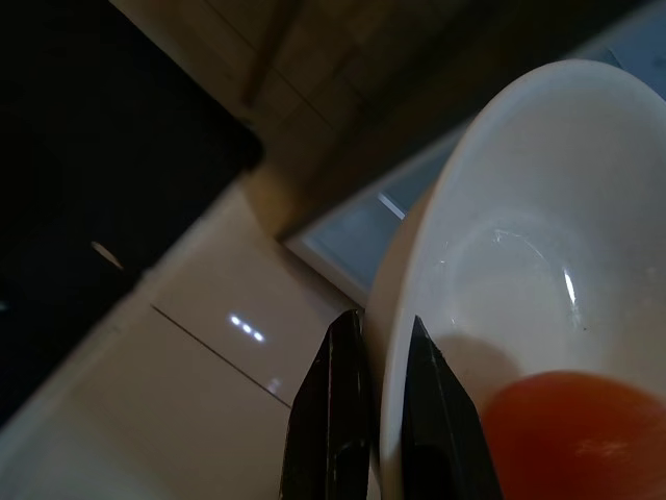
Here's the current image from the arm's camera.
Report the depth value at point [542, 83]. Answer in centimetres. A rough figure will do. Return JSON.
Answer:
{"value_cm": 9}
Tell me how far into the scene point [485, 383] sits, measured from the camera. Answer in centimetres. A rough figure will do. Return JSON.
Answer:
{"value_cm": 14}
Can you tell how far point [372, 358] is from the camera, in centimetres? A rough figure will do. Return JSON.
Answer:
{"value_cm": 8}
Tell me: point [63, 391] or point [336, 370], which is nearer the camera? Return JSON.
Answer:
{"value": "point [336, 370]"}
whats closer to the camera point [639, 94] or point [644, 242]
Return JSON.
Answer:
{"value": "point [639, 94]"}
